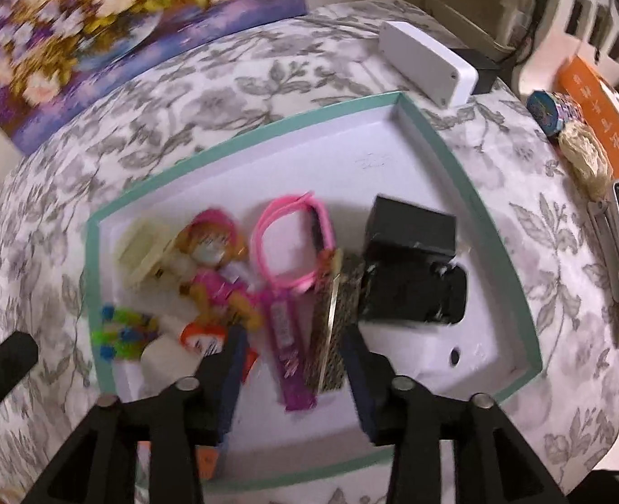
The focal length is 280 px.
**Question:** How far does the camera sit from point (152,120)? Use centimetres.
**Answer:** 25.4

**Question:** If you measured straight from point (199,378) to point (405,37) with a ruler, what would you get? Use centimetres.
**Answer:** 31.0

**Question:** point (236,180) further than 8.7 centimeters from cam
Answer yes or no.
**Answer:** Yes.

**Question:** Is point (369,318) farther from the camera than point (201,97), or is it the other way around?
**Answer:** point (201,97)

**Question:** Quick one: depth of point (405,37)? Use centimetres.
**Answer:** 20.1

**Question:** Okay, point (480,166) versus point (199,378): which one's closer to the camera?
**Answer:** point (199,378)

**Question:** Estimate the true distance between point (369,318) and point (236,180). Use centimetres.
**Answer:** 14.6

